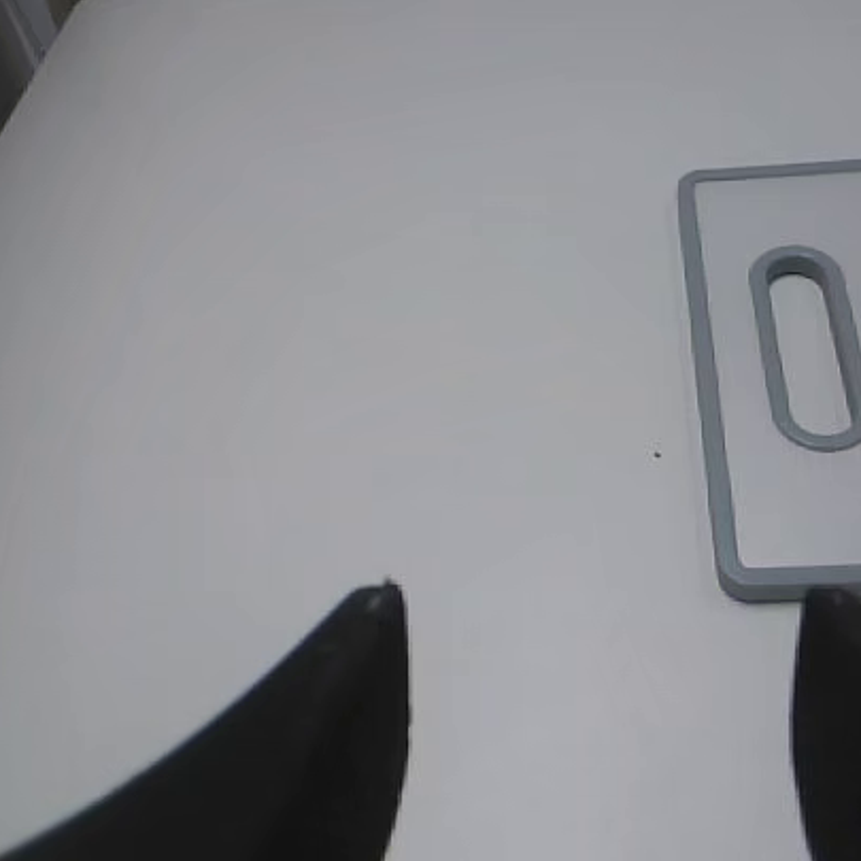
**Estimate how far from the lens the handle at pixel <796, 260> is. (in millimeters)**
466 mm

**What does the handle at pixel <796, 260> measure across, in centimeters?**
4.2 cm

